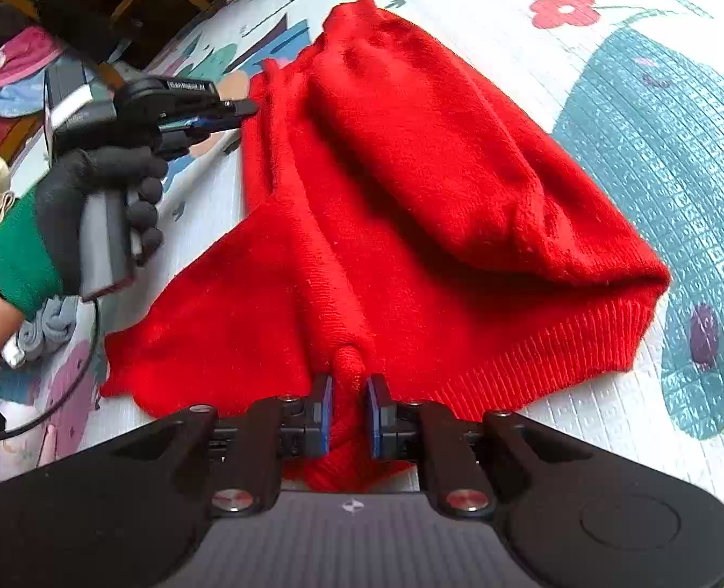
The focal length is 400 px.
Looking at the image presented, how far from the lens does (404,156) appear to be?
185 mm

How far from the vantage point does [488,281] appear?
0.490ft

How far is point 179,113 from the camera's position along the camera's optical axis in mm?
262

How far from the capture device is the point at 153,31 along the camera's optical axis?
100.7 cm

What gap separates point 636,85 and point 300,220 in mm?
205

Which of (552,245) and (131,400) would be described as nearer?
(552,245)

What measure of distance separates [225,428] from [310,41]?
1.358ft

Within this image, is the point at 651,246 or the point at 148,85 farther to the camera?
the point at 148,85

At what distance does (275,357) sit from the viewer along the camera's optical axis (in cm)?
18.0

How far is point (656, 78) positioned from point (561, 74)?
0.191ft

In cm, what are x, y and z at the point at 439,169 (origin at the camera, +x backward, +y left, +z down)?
(-17.3, -3.5, -5.6)

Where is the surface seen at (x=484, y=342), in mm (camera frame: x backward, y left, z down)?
(-137, -43, 17)

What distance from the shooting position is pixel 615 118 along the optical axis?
0.516ft

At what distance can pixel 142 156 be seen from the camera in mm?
234

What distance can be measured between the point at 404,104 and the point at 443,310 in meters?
0.120

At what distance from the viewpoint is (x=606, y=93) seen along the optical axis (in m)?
0.165

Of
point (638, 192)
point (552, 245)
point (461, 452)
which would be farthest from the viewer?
point (638, 192)
